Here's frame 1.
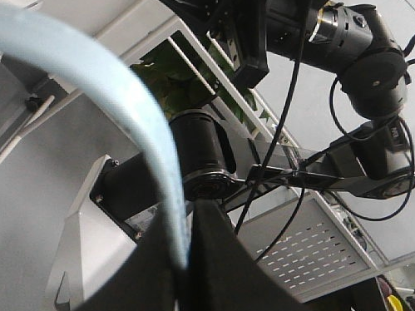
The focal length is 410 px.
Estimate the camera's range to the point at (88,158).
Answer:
166.3 cm
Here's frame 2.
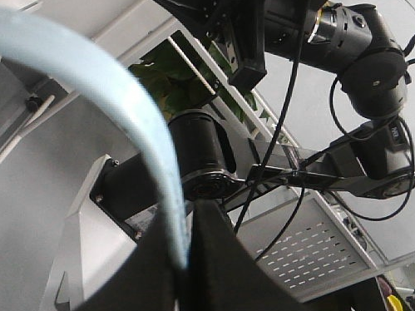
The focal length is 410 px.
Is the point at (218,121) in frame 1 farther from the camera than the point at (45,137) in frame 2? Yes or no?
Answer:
no
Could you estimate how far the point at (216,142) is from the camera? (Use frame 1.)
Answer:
46.5 cm
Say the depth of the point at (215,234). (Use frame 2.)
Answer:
9.5 cm
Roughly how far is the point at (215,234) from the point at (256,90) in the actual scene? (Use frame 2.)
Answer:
109.2 cm
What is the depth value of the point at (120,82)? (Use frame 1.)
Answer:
7.4 cm
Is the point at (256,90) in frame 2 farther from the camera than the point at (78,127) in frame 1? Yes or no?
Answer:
no
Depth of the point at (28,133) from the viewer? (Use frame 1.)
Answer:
135.0 cm
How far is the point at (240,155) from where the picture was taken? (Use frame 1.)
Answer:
48.8 cm
